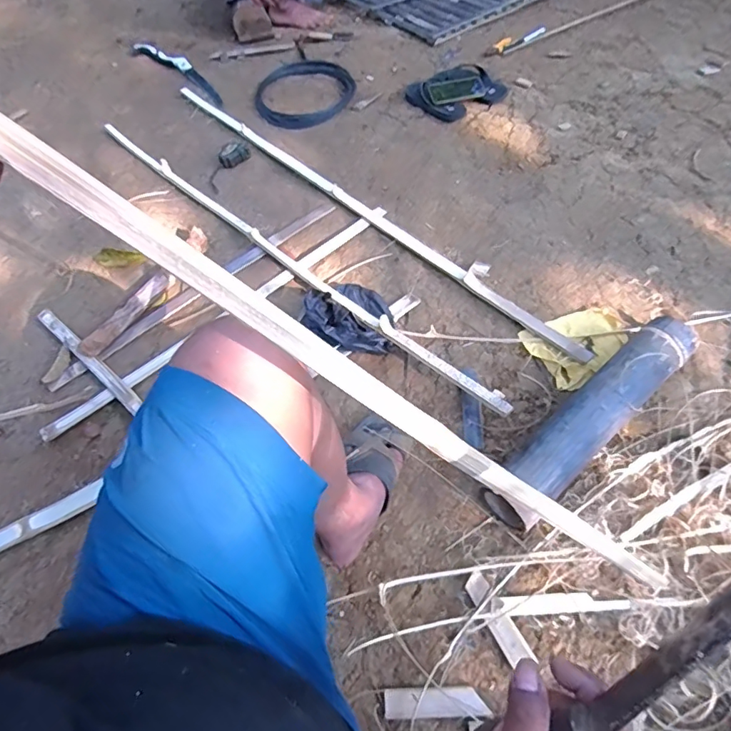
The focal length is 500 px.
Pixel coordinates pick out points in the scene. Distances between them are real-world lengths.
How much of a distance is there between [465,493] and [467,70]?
1.342m

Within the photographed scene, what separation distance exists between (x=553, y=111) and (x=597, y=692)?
1582 millimetres

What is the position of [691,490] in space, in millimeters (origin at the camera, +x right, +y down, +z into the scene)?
(519, 200, 791)

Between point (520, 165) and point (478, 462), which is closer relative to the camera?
point (478, 462)

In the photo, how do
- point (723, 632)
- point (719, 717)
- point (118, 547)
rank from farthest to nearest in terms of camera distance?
point (719, 717) → point (118, 547) → point (723, 632)

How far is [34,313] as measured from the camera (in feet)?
3.928

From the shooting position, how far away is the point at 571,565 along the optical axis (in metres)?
0.749

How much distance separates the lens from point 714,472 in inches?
31.80

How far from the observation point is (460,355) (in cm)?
100.5

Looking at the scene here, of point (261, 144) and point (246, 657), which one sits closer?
point (246, 657)

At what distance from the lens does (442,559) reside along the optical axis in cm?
79.7

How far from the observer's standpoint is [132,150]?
61.19 inches

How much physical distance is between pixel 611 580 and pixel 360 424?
0.471 metres

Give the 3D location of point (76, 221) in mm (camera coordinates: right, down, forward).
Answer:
(-798, -398, 1373)

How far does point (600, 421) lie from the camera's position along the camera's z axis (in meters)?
0.811

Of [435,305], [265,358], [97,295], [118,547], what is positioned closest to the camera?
[118,547]

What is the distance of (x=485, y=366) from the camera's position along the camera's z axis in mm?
988

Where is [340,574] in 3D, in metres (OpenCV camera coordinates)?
(-0.041, 0.336, 0.798)

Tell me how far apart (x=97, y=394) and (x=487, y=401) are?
0.772 meters

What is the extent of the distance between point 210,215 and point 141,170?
1.073 feet

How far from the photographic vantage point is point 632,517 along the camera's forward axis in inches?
30.47

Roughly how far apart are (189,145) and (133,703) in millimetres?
1575
